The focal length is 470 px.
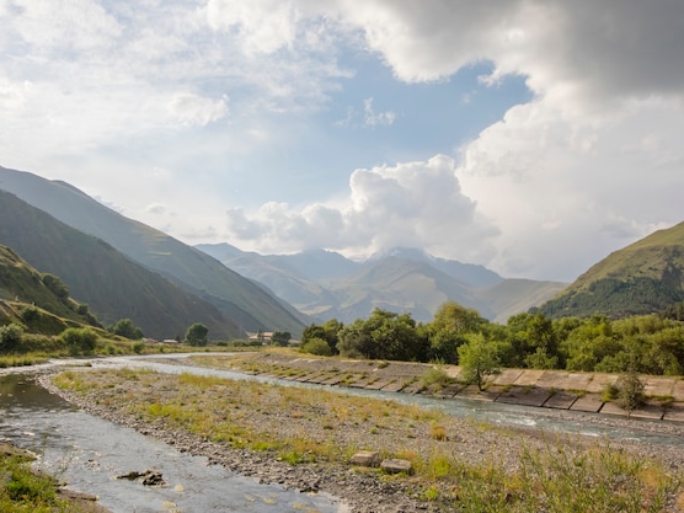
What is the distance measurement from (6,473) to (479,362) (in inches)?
2127

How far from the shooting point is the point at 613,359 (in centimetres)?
6271

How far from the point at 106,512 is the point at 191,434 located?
14.3 metres

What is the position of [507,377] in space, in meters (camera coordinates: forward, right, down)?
(63.88, 22.91, 16.71)

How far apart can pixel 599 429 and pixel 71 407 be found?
154 feet

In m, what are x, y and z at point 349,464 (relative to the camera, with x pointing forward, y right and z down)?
(25.01, 0.44, 11.20)

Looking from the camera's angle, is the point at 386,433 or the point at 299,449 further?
the point at 386,433

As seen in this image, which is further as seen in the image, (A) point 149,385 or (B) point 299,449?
(A) point 149,385

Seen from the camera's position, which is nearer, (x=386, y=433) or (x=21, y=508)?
(x=21, y=508)

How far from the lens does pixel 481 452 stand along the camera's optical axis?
28630 mm

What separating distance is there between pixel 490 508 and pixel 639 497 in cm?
315

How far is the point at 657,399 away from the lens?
47.9 m

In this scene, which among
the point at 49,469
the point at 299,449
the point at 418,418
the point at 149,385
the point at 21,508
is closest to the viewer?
the point at 21,508

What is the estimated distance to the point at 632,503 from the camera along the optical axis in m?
10.4

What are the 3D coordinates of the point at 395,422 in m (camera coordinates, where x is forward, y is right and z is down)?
(38.51, 4.46, 13.81)

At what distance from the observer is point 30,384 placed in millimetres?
55986

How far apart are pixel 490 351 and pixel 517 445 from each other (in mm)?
32286

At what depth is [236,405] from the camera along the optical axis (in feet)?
141

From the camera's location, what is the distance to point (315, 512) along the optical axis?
18627 millimetres

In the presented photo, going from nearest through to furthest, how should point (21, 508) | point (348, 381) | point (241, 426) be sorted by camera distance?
point (21, 508), point (241, 426), point (348, 381)

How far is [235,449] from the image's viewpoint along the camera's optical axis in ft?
90.7

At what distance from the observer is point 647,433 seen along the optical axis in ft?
129

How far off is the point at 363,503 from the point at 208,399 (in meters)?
29.9
